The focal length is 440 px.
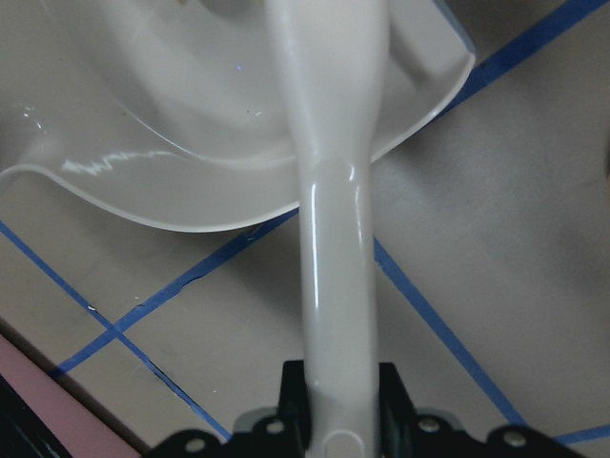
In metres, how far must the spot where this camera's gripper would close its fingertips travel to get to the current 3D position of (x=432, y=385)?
0.17

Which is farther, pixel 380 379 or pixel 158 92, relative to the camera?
pixel 158 92

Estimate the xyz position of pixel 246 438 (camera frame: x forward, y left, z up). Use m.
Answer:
(0.109, 0.016, -0.053)

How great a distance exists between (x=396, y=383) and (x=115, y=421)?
0.40 meters

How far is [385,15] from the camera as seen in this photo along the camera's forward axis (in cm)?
13.8

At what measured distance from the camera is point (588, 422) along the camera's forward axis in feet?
0.92

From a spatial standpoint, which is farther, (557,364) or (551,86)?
(557,364)

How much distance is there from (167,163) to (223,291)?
10.8 cm

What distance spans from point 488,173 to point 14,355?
1.461 ft

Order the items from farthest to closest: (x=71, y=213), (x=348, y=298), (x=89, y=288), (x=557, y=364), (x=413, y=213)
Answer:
(x=89, y=288) → (x=71, y=213) → (x=557, y=364) → (x=413, y=213) → (x=348, y=298)

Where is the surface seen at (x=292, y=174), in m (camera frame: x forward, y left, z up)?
(0.212, 0.009, 0.025)

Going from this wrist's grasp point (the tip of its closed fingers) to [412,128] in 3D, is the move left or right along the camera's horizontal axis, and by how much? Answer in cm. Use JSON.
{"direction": "right", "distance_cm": 3.2}

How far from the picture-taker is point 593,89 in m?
0.19

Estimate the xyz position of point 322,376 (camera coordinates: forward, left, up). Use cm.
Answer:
(12.9, -0.3, -4.4)

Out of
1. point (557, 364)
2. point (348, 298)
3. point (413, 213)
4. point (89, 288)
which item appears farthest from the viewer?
point (89, 288)

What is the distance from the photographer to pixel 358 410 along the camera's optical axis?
5.03 inches

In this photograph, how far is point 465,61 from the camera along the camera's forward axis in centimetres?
19.5

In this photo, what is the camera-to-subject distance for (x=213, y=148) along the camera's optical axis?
24.7 cm

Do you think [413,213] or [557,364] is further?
[557,364]

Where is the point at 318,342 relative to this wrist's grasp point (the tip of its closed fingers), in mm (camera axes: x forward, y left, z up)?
(-29, 8, 26)

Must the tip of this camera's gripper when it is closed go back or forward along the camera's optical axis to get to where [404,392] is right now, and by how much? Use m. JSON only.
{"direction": "back", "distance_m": 0.026}

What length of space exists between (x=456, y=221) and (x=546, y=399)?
14.1 cm

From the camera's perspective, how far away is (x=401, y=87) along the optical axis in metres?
0.21

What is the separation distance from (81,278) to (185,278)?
0.311 ft

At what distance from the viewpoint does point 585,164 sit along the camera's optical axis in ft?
0.67

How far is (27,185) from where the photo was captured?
0.31 m

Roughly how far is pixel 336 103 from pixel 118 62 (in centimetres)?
15.2
